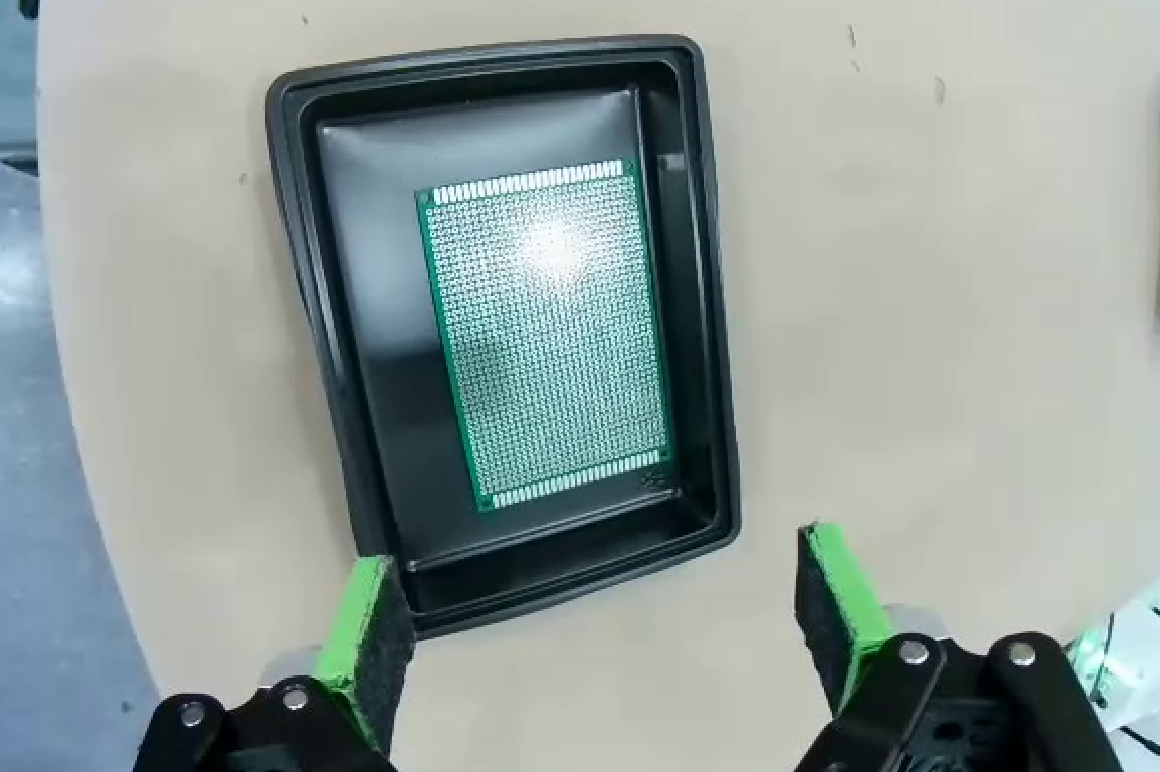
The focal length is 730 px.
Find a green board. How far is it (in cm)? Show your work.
Pixel: (535, 254)
Edges: (525, 173), (577, 484)
Span in pixels = √((577 − 525)² + (484 − 173)²) = 315 px
Actual span ≈ 11.7 cm
Depth = focal length × actual span ÷ span in pixels = 730 × 11.7 ÷ 315 = 27.1 cm
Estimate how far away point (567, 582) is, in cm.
25.6
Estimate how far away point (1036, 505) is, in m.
0.404
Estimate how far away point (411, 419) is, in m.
0.244
